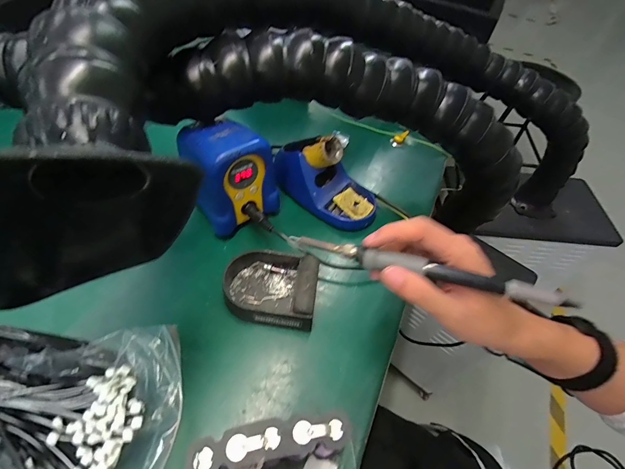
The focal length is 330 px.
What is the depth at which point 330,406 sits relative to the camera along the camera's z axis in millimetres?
314

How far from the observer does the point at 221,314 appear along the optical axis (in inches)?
14.22

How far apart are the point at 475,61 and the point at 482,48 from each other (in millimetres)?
34

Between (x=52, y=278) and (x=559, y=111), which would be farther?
(x=559, y=111)

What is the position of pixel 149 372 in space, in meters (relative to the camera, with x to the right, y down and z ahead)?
(-0.126, 0.107, 0.260)

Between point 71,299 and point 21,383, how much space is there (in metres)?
0.092

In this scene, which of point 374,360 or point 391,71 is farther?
point 391,71

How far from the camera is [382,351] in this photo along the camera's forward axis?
34.6 centimetres

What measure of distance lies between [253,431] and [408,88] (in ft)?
1.264

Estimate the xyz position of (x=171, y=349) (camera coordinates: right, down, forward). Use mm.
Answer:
(-119, 97, 283)

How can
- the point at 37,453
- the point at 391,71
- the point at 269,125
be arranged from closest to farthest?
the point at 37,453, the point at 391,71, the point at 269,125

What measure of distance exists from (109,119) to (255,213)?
20.7 centimetres

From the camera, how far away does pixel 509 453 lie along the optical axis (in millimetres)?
965

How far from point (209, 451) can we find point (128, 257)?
0.534ft

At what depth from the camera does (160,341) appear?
0.909 feet

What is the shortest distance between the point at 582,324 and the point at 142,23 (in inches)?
18.39

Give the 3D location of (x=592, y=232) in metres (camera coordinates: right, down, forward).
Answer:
(0.774, -0.007, 0.927)

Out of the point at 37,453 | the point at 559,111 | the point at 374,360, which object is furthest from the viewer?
the point at 559,111

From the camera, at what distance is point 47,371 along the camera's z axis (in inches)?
10.47

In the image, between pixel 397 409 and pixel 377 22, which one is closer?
pixel 377 22

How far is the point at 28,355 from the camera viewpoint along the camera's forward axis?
0.901 feet

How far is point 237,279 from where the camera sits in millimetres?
380

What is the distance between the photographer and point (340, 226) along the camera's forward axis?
0.446 meters
